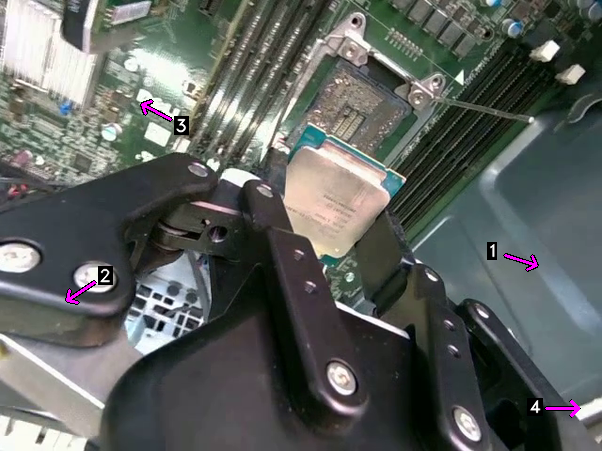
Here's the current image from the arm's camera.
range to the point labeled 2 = 5.5 centimeters
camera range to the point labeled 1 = 17.6 centimeters
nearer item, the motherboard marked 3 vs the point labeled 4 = the point labeled 4
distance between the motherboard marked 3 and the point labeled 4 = 24.9 centimeters
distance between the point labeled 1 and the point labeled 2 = 19.1 centimeters
